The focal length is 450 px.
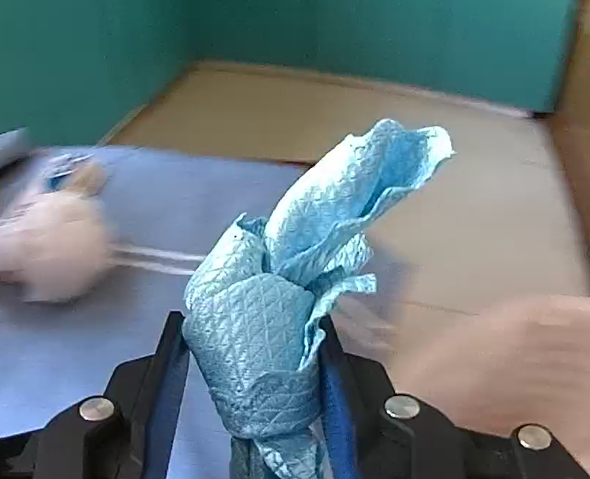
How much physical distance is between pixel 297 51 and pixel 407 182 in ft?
4.713

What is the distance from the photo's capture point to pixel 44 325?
262 millimetres

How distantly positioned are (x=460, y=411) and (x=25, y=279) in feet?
0.902

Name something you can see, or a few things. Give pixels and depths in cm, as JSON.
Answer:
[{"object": "white crumpled tissue", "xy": [48, 252], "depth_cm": 25.3}, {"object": "crumpled light blue paper towel", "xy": [266, 314], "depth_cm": 10.1}]

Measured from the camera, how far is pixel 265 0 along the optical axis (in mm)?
1304

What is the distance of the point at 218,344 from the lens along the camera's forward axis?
0.323 ft

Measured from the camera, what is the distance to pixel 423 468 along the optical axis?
6.5cm

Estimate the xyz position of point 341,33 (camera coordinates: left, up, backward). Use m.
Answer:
(-0.161, 0.661, -1.330)

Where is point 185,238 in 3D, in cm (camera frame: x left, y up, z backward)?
(7.9, 0.0, -31.8)

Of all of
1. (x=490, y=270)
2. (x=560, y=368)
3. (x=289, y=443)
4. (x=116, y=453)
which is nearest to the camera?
(x=116, y=453)

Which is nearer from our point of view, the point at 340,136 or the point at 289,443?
the point at 289,443

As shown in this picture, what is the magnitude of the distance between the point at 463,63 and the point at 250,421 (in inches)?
57.35

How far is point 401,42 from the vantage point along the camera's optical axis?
1.300 metres

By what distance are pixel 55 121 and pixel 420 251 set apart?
0.874 metres

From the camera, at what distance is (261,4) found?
131.7 centimetres

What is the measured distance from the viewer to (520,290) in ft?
2.802

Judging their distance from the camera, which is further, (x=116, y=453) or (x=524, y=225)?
(x=524, y=225)

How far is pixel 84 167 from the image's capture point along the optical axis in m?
0.351
